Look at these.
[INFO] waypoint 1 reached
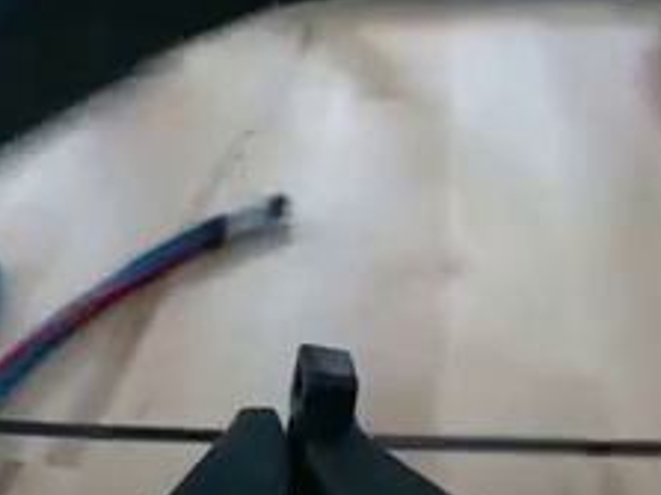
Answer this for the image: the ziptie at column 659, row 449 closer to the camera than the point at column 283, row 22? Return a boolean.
True
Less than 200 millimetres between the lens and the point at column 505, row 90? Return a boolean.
False
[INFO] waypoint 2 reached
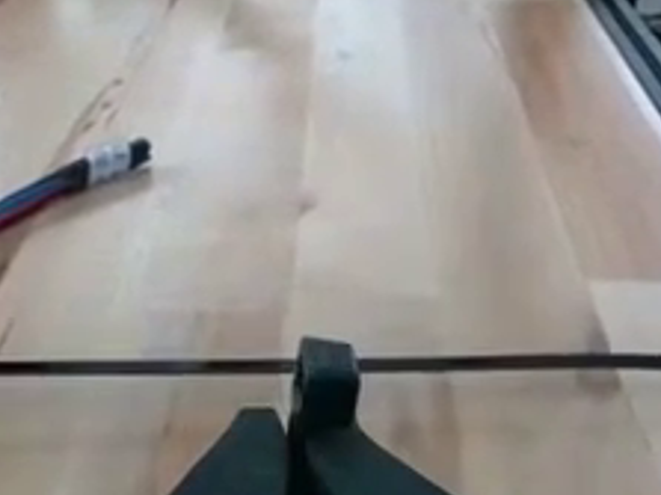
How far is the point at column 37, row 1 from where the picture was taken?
Relative to the camera, the point at column 37, row 1 sits at a depth of 533 millimetres.
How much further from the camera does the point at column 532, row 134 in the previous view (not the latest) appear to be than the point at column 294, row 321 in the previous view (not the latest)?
The depth of the point at column 532, row 134 in the previous view (not the latest) exceeds that of the point at column 294, row 321 in the previous view (not the latest) by 128 millimetres.
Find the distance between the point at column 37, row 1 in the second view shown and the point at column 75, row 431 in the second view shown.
Measured point to point, the point at column 37, row 1 in the second view shown and the point at column 75, row 431 in the second view shown are 366 millimetres apart.
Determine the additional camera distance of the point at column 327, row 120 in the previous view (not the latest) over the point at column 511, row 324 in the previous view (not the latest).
Relative to the point at column 511, row 324 in the previous view (not the latest), the point at column 327, row 120 in the previous view (not the latest) is further back by 148 millimetres.
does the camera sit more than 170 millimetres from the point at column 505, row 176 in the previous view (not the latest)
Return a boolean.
True
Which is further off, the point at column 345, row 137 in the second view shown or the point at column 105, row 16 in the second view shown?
Between the point at column 345, row 137 in the second view shown and the point at column 105, row 16 in the second view shown, the one lying at greater depth is the point at column 105, row 16 in the second view shown.
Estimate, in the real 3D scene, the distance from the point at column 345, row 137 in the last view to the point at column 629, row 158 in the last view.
Measured in 3D, the distance from the point at column 345, row 137 in the last view to the point at column 629, row 158 in the last view is 105 millimetres.
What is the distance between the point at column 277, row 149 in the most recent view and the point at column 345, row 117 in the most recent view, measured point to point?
The point at column 277, row 149 in the most recent view and the point at column 345, row 117 in the most recent view sit about 42 millimetres from each other.
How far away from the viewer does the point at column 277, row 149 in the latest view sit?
The photo places the point at column 277, row 149 in the latest view at a depth of 375 millimetres.
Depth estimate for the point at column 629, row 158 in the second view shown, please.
The estimated depth of the point at column 629, row 158 in the second view shown from the camera is 375 millimetres.
